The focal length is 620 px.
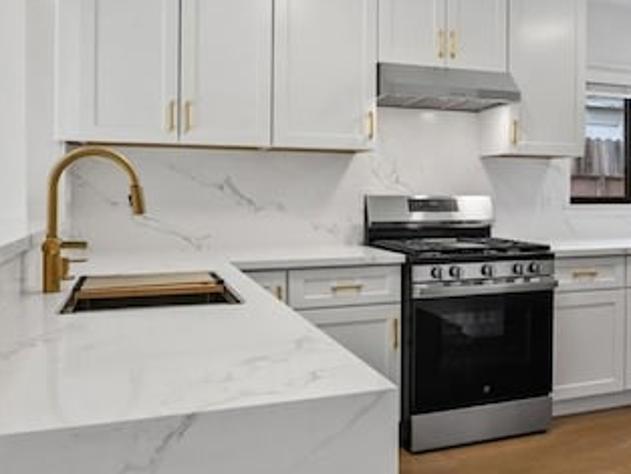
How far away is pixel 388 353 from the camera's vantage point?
2.87 meters

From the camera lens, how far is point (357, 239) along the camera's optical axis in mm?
3403

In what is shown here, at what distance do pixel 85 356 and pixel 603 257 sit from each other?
2898 millimetres

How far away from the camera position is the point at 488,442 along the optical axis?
116 inches

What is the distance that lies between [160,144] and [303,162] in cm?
79

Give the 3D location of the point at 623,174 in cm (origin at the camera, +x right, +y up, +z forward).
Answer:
(212, 43, 404)

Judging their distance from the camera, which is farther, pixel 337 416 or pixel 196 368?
pixel 196 368

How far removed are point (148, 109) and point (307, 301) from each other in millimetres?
1096

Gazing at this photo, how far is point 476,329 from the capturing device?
294cm

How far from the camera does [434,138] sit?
3499mm

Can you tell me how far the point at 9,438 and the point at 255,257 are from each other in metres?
2.10

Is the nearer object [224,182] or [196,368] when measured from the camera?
[196,368]

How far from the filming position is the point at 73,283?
1.94 m

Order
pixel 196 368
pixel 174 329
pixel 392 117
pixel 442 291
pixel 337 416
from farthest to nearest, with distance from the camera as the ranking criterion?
pixel 392 117 > pixel 442 291 > pixel 174 329 > pixel 196 368 > pixel 337 416

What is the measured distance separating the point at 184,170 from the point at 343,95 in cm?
88

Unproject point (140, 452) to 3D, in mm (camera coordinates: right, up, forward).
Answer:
(-203, -252, 768)

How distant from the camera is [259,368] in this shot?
98 centimetres

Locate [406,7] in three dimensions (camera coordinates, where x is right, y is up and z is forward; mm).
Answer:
(466, 1169, 3039)

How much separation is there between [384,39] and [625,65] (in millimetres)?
1955

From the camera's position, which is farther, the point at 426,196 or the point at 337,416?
the point at 426,196

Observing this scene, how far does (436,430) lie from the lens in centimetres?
287

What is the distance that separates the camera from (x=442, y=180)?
11.6ft

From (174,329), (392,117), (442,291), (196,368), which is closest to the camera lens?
(196,368)
